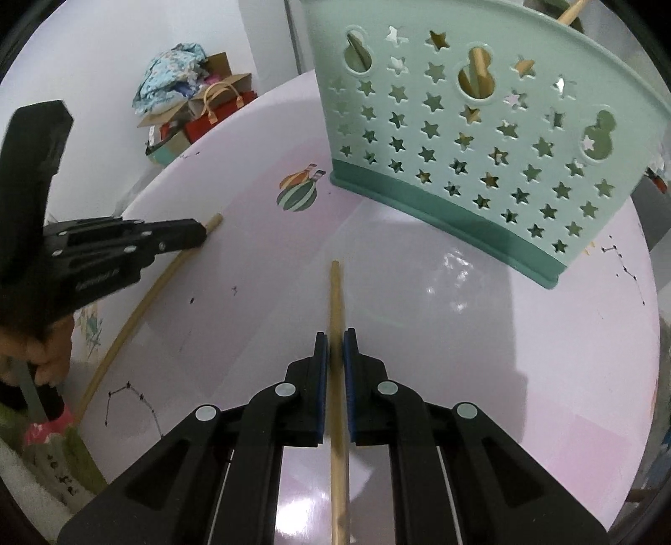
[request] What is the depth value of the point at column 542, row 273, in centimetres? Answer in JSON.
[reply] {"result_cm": 13.0}
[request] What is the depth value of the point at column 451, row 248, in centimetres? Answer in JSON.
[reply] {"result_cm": 15.4}
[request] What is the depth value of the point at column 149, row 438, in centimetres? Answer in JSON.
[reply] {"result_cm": 11.1}
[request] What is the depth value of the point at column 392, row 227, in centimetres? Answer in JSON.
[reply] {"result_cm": 16.7}
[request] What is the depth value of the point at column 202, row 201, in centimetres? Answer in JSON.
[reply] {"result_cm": 20.5}
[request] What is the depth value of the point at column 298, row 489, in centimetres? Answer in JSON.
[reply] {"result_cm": 9.7}
